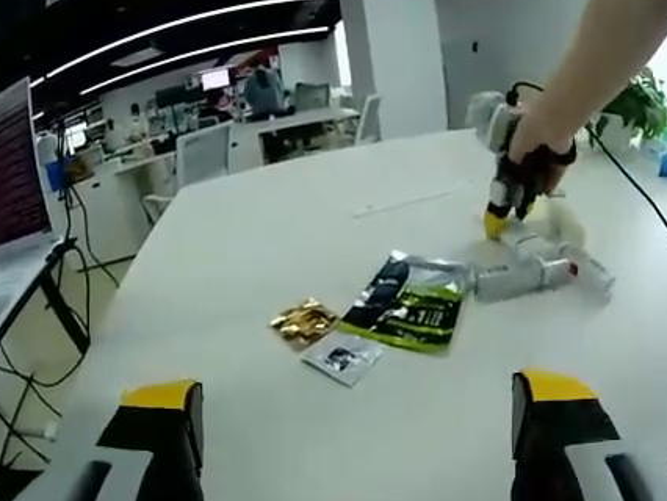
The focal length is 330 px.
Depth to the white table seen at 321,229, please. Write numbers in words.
Five hundred seventy-two millimetres.
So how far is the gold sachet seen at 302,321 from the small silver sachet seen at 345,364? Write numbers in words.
Eighty-two millimetres.
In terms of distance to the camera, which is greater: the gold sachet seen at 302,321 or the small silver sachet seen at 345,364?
The gold sachet.
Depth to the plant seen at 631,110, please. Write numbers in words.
Five hundred eighty-five millimetres.
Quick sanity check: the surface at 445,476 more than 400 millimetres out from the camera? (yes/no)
No.
